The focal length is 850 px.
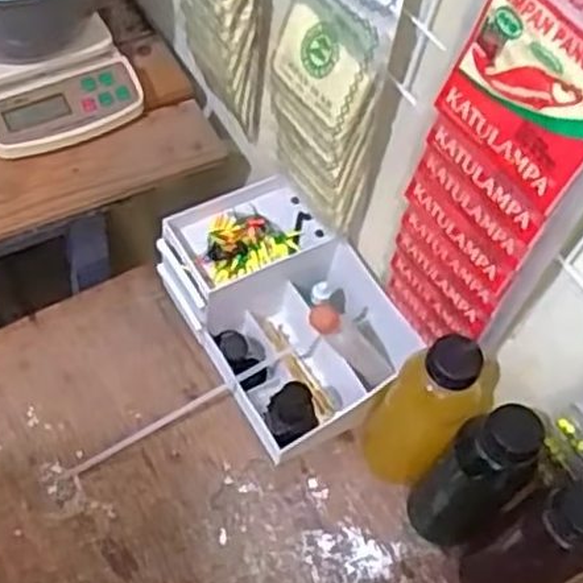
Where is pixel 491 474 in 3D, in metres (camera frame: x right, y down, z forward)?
(0.144, 0.133, 0.624)

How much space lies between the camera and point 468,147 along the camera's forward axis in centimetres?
52.9

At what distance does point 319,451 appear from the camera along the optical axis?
2.566ft

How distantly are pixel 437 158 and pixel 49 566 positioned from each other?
0.452m

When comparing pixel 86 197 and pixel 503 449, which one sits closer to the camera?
pixel 503 449

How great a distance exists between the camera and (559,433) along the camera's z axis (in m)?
0.629

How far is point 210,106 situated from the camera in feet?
3.026

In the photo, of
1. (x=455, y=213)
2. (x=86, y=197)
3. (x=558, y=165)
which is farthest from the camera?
(x=86, y=197)

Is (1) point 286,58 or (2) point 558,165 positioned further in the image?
(1) point 286,58

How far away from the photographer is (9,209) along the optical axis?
2.546 feet

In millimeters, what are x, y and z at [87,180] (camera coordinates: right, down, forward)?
(-196, -107, 809)

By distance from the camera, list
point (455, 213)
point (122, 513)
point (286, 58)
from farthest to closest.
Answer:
point (122, 513), point (286, 58), point (455, 213)

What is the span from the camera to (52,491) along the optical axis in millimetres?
724

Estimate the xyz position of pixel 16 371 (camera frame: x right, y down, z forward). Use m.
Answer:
(-0.257, 0.075, 0.775)

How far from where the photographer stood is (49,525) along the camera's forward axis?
0.709m

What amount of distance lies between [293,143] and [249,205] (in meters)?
0.115

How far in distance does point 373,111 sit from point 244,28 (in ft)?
0.561

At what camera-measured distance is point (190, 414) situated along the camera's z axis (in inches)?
30.58

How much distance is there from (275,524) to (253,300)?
0.208 meters

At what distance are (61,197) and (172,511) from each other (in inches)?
12.24

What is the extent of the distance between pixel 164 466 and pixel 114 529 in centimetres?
7.2

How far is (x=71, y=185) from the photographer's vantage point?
2.633ft

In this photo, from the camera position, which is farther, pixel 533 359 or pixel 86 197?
pixel 86 197
